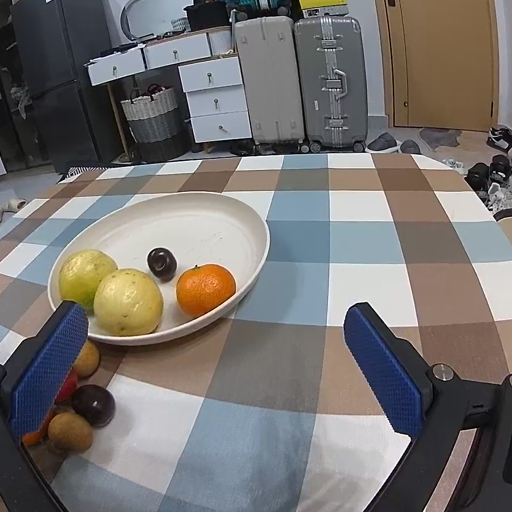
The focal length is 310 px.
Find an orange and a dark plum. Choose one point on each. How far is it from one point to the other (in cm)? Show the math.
Orange: at (205, 289), depth ≈ 18.8 cm
Dark plum: at (162, 263), depth ≈ 24.5 cm
Offset in the image plane ≈ 3.7 cm
Depth offset = 24.5 − 18.8 = 5.7 cm
Straight-line distance = √(offset in the image plane² + depth offset²) = √(3.7² + 5.7²) = 6.8 cm
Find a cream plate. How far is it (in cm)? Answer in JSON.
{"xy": [227, 219], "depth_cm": 30.5}
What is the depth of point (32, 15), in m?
1.441
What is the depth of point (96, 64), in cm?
159.2
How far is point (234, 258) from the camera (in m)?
0.262
